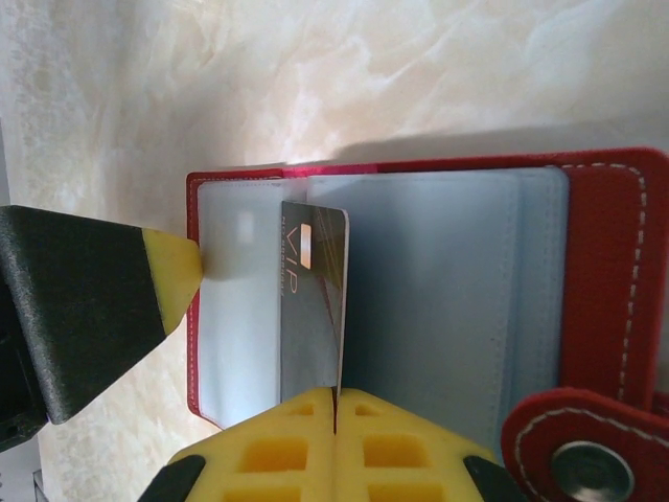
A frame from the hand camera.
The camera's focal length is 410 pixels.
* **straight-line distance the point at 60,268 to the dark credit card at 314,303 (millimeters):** 68
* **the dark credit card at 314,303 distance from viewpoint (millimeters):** 105
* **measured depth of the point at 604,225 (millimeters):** 71
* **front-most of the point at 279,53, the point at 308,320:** point at 308,320
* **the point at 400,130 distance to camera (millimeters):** 103
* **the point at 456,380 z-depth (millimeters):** 87
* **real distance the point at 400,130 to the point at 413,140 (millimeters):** 5
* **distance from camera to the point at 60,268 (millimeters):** 108
